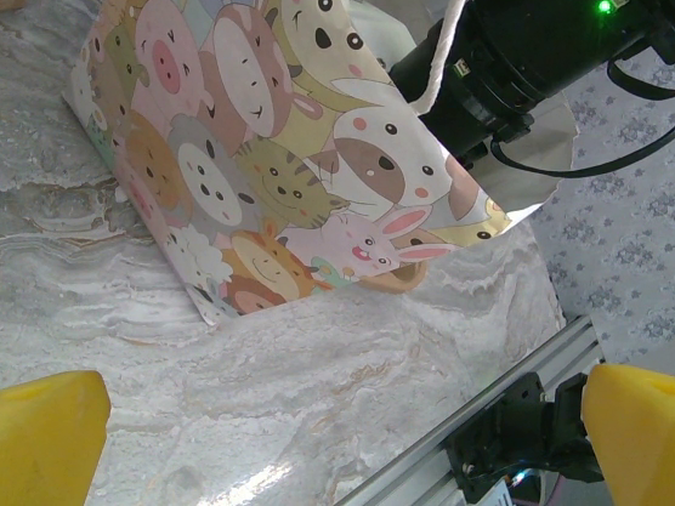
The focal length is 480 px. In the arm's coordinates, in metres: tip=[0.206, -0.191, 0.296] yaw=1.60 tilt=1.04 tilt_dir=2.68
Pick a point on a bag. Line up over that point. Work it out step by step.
Bag: at (270, 130)
Going straight down, the gripper lands at: (62, 413)
Error right in the image ~ 0.021 m
Error up in the image ~ 0.112 m
Image right, in the arm's axes = (cos(yaw), sin(yaw)) = (cos(1.60), sin(1.60)) = (-0.029, 1.000)
Image up, in the arm's axes = (-sin(yaw), cos(yaw)) = (-1.000, -0.029)
Move = error right * image right + error up * image up = 0.021 * (-0.029, 1.000) + 0.112 * (-1.000, -0.029) = (-0.113, 0.018) m
Target = tip + move = (0.206, -0.191) + (-0.113, 0.018) = (0.093, -0.173) m
Length of the move = sqrt((-0.113)**2 + 0.018**2) = 0.114 m
Lined up already (within 0.02 m)? 0.114 >= 0.02, so no
